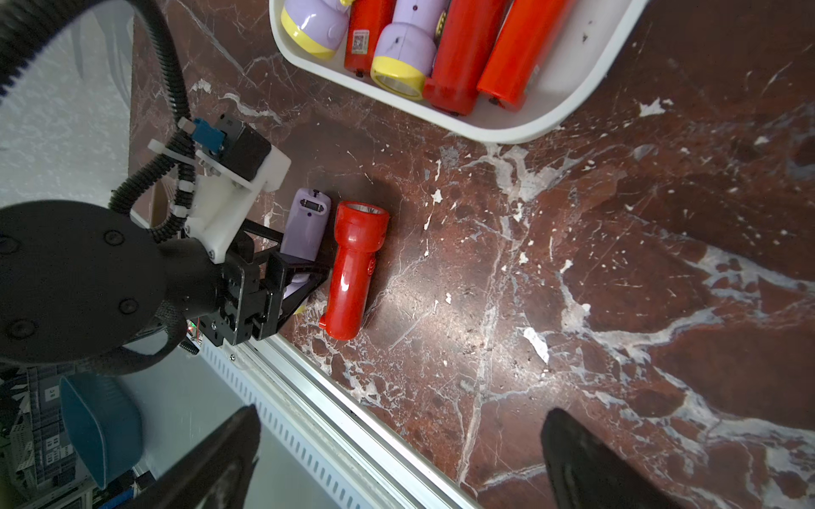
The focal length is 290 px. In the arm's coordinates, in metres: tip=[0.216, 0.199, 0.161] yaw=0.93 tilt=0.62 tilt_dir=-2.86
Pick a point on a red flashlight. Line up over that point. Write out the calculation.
Red flashlight: pixel (361, 225)
Going straight down, the gripper lands at: (495, 305)
Gap right in the image: about -0.100 m
Gap up in the image: about 0.059 m
Image right, in the arm's axes = (cos(yaw), sin(yaw)) = (cos(0.93), sin(0.93)) = (0.598, 0.802)
Image up, in the arm's axes = (-sin(yaw), cos(yaw)) = (-0.802, 0.598)
Move = gap right * image right + gap up * image up = -0.100 * (0.598, 0.802) + 0.059 * (-0.802, 0.598) = (-0.107, -0.045) m
Goal = tip + move = (0.216, 0.199) + (-0.107, -0.045) = (0.109, 0.154) m
Distance to move = sqrt((-0.107)^2 + (-0.045)^2) = 0.116 m
Lined up before the move (within 0.02 m)? 0.116 >= 0.02, so no
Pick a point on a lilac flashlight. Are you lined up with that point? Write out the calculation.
Lilac flashlight: pixel (406, 46)
Going straight down, the gripper lands at: (495, 305)
Gap right in the image: about -0.054 m
Gap up in the image: about 0.172 m
Image right, in the arm's axes = (cos(yaw), sin(yaw)) = (cos(0.93), sin(0.93)) = (0.598, 0.802)
Image up, in the arm's axes = (-sin(yaw), cos(yaw)) = (-0.802, 0.598)
Move = gap right * image right + gap up * image up = -0.054 * (0.598, 0.802) + 0.172 * (-0.802, 0.598) = (-0.170, 0.060) m
Goal = tip + move = (0.216, 0.199) + (-0.170, 0.060) = (0.046, 0.259) m
Distance to move = sqrt((-0.170)^2 + 0.060^2) = 0.180 m
Lined up (within 0.02 m)? 0.180 >= 0.02, so no
